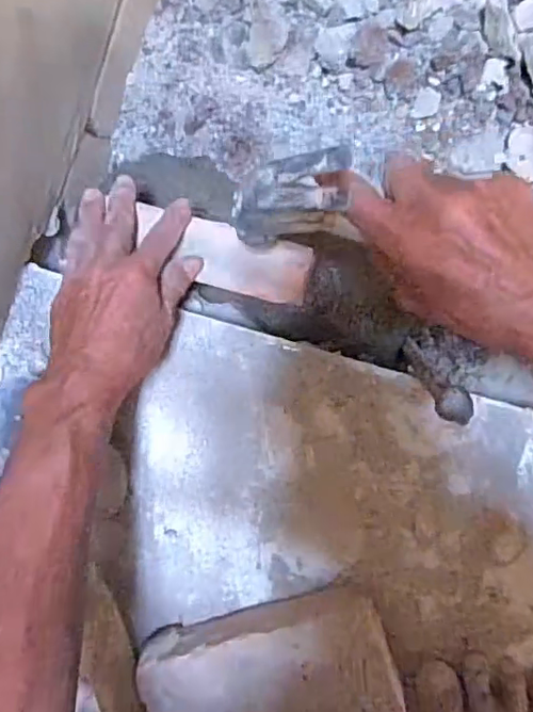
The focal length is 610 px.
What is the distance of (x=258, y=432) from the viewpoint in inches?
17.99

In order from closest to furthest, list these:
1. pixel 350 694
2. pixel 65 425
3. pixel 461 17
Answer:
1. pixel 65 425
2. pixel 350 694
3. pixel 461 17

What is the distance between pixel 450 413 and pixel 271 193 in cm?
16.2

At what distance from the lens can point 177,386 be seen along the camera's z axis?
1.493 ft

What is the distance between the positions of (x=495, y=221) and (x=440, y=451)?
0.652 ft

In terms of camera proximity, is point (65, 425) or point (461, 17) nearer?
point (65, 425)

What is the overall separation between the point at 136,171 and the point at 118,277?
0.578 feet

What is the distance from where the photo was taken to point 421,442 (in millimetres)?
446

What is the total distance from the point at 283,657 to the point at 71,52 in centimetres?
43.5

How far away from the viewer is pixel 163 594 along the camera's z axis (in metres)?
0.479

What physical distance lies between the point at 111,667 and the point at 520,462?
1.065 ft

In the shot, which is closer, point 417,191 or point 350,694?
point 417,191

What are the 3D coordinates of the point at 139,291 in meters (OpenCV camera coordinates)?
(-0.081, -0.042, 0.381)

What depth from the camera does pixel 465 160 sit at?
20.03 inches

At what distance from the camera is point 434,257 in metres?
0.300

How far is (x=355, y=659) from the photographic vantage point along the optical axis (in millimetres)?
424

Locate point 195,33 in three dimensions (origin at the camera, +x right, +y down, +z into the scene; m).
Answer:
(-0.061, -0.279, 0.501)

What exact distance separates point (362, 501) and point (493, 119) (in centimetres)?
32.7

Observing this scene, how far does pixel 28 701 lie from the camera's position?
270mm

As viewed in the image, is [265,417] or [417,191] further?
[265,417]

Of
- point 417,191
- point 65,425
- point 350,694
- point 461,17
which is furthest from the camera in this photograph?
point 461,17

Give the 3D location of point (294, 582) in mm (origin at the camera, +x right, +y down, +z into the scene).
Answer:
(21, 167, 469)

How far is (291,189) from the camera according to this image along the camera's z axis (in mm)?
288
